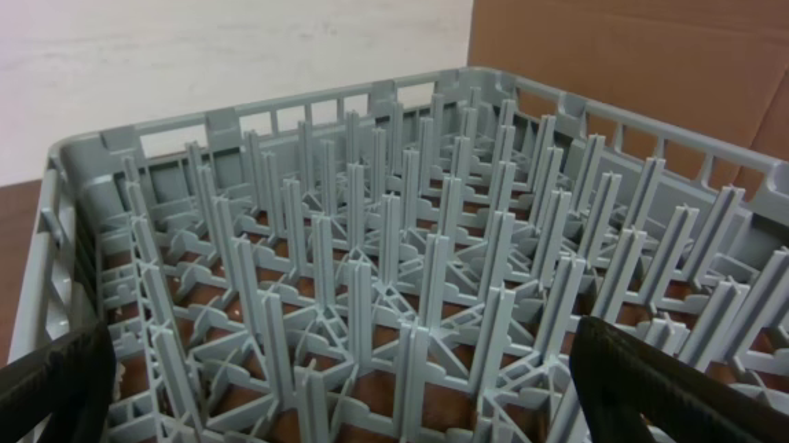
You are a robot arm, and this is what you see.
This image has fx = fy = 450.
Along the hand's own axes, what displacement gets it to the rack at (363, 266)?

0.4 in right, 2.5 in down, 5.1 in forward.

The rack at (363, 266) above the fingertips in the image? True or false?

True.

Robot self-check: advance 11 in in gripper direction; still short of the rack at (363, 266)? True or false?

False.

